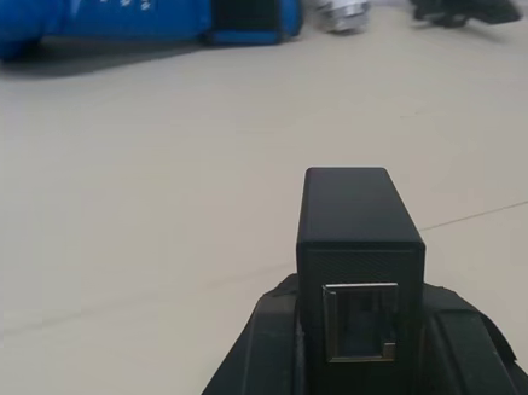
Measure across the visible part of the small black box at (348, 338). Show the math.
Physical size ~ 1.8 cm
Opposite edges: (305, 338), (419, 338)
Apparent size = 419 - 305 = 114 px
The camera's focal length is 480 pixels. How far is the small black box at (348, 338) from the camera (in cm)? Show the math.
Distance = focal length * physical size / apparent size = 480 * 1.8 / 114 = 7.6 cm
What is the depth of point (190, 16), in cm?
37.9
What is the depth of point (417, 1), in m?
0.47
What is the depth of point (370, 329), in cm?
7.3
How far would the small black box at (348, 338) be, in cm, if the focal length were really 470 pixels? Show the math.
Distance = focal length * physical size / apparent size = 470 * 1.8 / 114 = 7.4 cm
